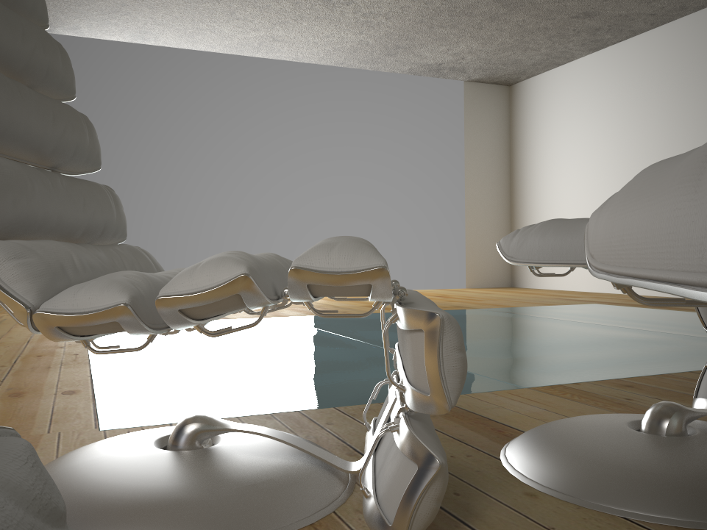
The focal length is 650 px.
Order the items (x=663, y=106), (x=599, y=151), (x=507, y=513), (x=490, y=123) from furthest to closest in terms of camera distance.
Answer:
(x=490, y=123), (x=599, y=151), (x=663, y=106), (x=507, y=513)

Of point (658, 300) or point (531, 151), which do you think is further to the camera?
point (531, 151)

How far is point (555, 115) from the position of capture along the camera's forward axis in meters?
7.16

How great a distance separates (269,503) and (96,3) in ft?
17.5

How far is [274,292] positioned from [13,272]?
334 millimetres

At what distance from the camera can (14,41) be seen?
109 cm

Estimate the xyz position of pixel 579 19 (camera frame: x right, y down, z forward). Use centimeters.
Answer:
(198, -216, 568)

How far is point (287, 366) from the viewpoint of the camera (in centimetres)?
221

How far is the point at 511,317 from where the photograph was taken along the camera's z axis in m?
3.98

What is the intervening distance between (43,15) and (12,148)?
1.41ft

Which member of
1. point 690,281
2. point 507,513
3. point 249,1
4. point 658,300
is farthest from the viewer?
point 249,1

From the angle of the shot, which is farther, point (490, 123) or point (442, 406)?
point (490, 123)

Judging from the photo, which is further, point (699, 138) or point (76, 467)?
point (699, 138)

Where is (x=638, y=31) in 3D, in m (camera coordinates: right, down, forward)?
(2.64, -2.16, 5.99)

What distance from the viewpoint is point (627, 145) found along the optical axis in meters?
6.24

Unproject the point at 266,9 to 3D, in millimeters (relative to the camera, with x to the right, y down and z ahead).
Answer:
(-727, -2137, 5386)

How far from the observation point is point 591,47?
21.2 feet

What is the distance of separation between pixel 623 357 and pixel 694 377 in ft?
1.29

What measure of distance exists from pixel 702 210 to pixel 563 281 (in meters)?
7.15

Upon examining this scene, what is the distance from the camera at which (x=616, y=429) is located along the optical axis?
115 centimetres

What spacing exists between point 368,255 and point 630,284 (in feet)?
1.43

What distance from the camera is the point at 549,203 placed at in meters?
7.28

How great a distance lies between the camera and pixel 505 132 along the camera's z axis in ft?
25.9
